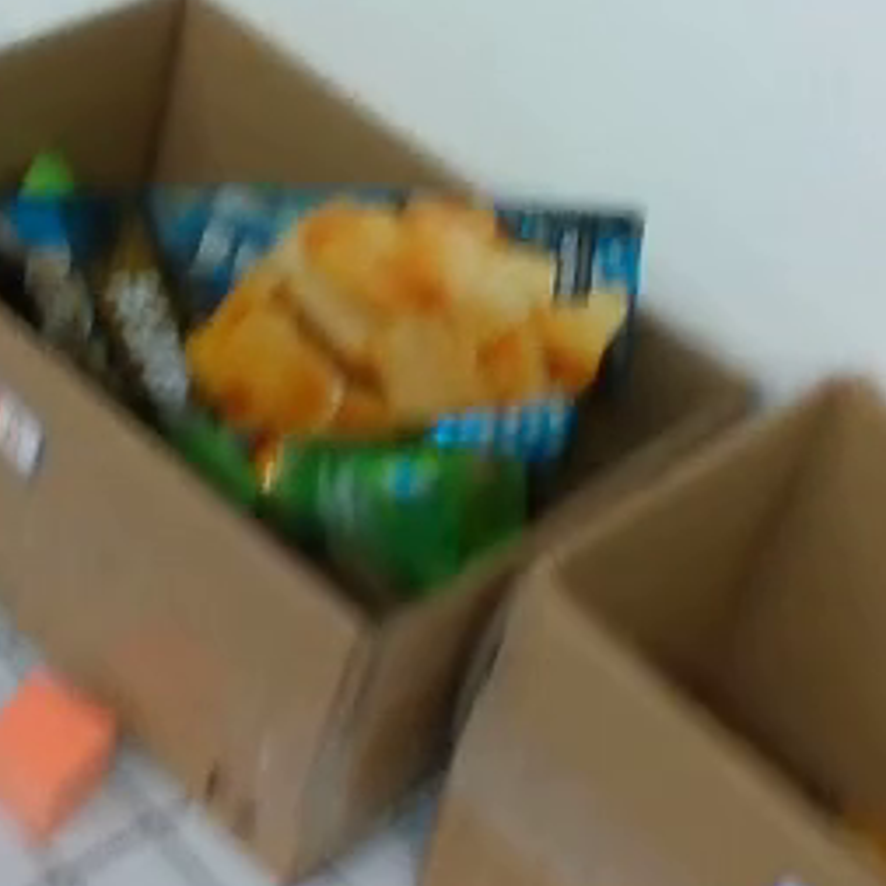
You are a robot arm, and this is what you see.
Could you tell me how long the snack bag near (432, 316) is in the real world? close to 0.143 m
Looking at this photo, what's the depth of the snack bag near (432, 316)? Close to 0.708 m.
